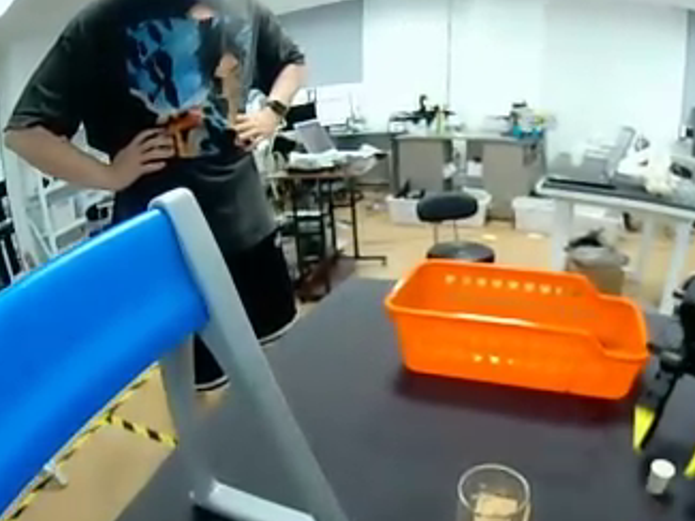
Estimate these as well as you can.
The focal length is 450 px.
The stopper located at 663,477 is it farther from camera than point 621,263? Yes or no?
no
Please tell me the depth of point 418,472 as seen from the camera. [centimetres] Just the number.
36.7
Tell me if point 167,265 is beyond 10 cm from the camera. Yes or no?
yes
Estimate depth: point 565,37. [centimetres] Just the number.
423.1
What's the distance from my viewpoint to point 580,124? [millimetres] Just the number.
4482
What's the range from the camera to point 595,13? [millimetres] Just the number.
3983
